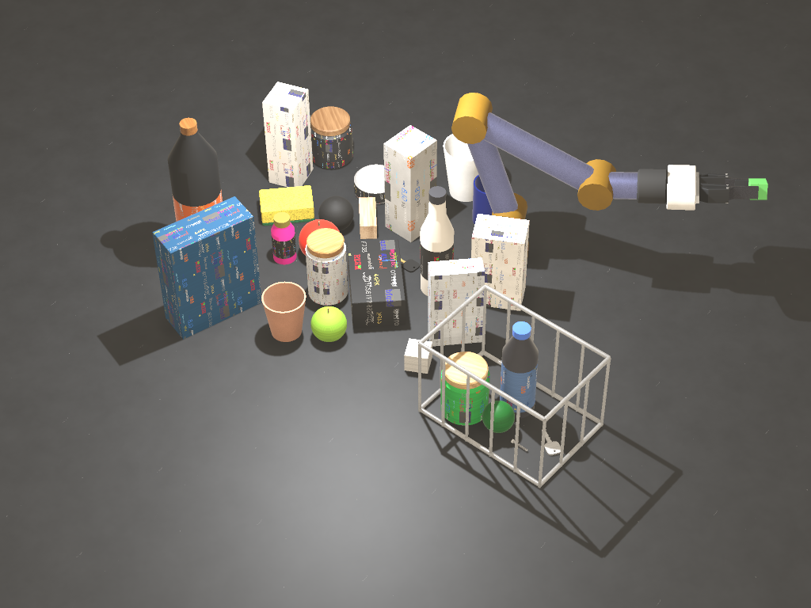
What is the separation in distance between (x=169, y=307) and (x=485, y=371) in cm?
59.1

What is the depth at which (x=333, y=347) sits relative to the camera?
2952 millimetres

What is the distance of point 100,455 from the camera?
278.1cm

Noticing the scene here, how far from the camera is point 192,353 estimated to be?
2944mm

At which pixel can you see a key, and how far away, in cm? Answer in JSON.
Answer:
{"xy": [551, 446], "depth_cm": 278.3}

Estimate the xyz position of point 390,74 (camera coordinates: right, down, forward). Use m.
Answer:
(-0.032, -0.482, 3.506)

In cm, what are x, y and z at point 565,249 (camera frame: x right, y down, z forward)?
(29.9, -10.2, 312.4)

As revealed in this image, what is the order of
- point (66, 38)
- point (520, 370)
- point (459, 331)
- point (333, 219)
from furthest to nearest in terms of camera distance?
1. point (66, 38)
2. point (333, 219)
3. point (459, 331)
4. point (520, 370)

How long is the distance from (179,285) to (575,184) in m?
0.710

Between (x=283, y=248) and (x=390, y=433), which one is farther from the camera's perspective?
(x=283, y=248)

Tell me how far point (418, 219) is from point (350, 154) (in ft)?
0.838

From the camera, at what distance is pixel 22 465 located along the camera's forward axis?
9.080 ft

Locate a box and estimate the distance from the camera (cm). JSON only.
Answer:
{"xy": [376, 283], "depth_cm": 297.3}

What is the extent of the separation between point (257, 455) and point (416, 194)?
1.981 ft

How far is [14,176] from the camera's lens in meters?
3.283

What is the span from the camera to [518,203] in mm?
3031

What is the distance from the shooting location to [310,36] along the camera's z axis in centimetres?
360.2

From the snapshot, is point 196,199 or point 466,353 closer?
point 466,353

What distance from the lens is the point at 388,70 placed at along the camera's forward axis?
3.515m
